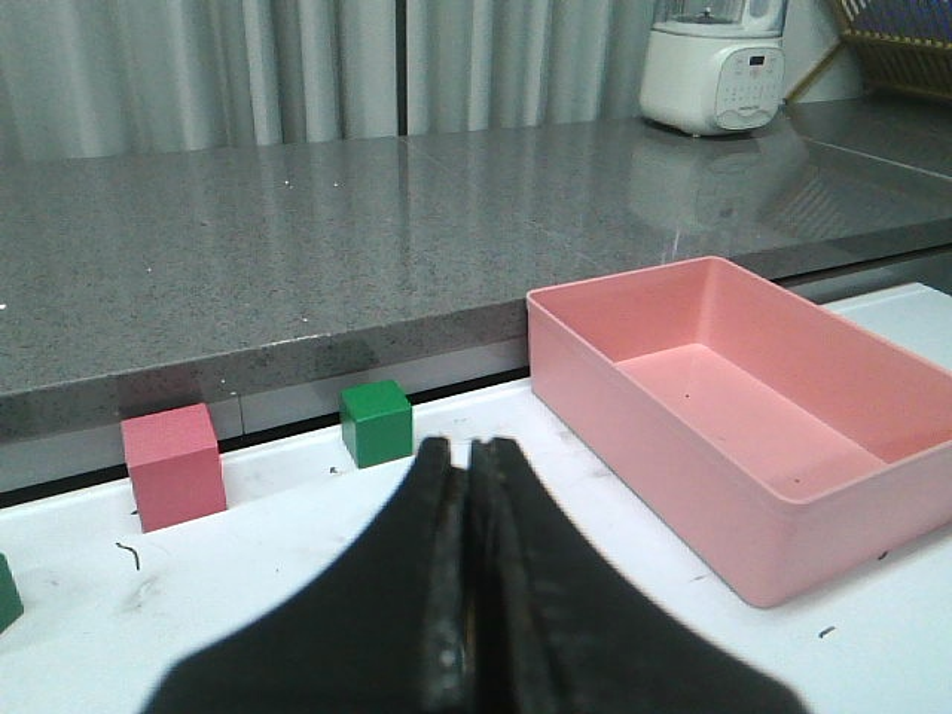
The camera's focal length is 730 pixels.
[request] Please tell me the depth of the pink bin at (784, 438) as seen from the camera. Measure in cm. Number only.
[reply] 65.4
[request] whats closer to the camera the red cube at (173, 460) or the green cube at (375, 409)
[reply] red cube
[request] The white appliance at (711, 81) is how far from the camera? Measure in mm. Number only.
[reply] 1205
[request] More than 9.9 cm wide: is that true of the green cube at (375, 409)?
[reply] No.
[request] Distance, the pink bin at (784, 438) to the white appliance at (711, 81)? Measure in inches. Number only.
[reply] 29.6
